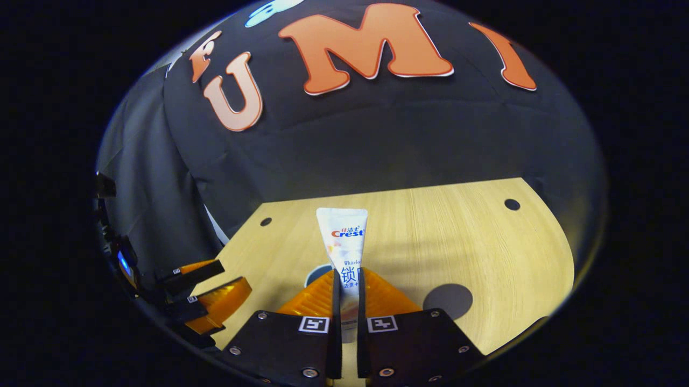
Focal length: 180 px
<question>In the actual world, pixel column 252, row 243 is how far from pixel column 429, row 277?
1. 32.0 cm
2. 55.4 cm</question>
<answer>2</answer>
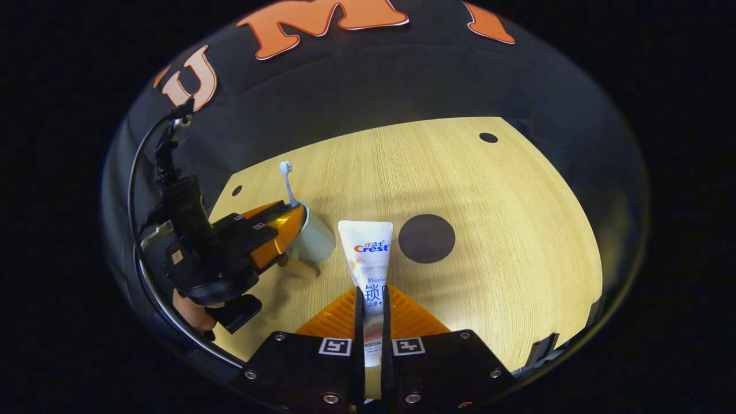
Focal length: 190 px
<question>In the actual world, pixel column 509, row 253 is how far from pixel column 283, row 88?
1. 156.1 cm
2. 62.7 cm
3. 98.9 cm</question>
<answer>2</answer>
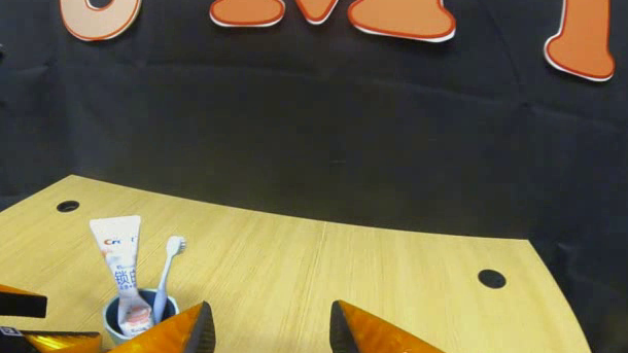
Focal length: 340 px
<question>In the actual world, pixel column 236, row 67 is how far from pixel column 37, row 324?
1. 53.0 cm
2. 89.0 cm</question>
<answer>1</answer>
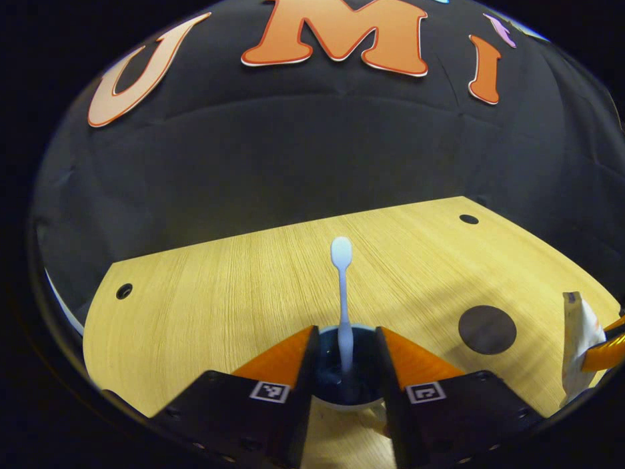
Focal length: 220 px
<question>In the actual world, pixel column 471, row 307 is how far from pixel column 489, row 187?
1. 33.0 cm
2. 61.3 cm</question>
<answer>2</answer>
